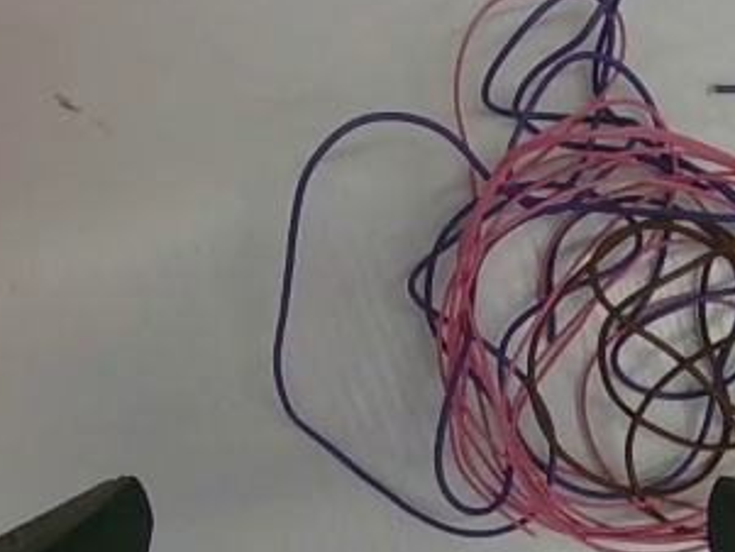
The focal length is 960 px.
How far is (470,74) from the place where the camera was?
0.254 meters

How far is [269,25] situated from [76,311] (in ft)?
0.301

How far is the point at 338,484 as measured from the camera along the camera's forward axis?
25.4cm

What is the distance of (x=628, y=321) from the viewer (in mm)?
239

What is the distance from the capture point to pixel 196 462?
0.258m

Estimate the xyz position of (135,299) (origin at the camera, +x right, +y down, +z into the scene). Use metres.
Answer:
(-0.064, 0.007, 0.261)

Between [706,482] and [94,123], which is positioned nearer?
[706,482]

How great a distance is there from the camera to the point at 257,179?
25.9 cm

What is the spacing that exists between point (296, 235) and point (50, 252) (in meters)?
0.067

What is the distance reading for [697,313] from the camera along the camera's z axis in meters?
0.245

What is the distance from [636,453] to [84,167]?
0.543 feet

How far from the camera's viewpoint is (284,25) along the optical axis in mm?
259

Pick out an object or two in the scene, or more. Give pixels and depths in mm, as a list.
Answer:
- table [15,157]: 266 mm

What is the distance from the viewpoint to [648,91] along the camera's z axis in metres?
0.249

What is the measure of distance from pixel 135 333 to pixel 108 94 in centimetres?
6.4

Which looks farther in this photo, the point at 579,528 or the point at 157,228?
the point at 157,228

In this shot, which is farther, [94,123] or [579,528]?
[94,123]

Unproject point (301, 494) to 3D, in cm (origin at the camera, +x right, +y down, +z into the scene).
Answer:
(-1.9, 5.9, 25.5)
